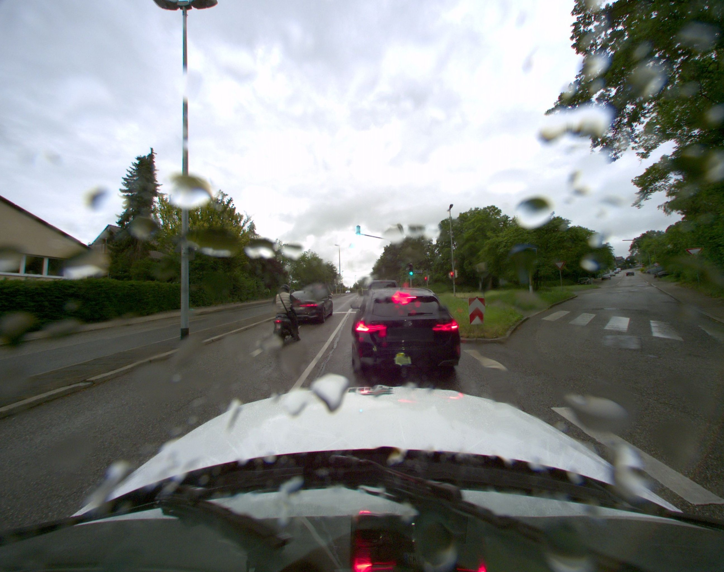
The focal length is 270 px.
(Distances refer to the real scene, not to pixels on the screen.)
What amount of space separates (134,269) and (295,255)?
48.8m

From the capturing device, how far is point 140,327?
12.7 m

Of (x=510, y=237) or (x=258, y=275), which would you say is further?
(x=258, y=275)

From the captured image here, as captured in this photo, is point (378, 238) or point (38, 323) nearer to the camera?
point (38, 323)

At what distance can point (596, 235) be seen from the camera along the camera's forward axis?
2126 inches

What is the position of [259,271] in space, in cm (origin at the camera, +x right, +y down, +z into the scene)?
(-1536, -181, 3858)

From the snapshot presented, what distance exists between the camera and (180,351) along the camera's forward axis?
6619 millimetres

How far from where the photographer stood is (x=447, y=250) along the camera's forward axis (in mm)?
47309

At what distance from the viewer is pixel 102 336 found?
1039 cm

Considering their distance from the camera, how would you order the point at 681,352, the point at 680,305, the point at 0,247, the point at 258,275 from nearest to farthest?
the point at 681,352 → the point at 680,305 → the point at 0,247 → the point at 258,275

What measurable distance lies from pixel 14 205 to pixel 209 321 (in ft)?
55.3

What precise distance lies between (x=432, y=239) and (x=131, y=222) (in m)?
51.4

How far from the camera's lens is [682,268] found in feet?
90.3

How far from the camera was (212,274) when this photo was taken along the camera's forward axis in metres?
25.6

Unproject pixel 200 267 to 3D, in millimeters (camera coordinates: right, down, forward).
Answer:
(-14641, -1453, 23813)

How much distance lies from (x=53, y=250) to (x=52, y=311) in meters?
11.2

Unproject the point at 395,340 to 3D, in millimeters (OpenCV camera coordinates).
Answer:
(435, 870, 4217)

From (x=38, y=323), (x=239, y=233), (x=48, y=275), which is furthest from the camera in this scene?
(x=239, y=233)

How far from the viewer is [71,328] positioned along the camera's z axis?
41.7 ft

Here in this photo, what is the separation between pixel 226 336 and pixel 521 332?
9181mm

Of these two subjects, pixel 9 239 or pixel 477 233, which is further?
pixel 477 233

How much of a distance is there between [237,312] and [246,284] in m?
14.6

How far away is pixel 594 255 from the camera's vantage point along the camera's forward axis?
5286 centimetres
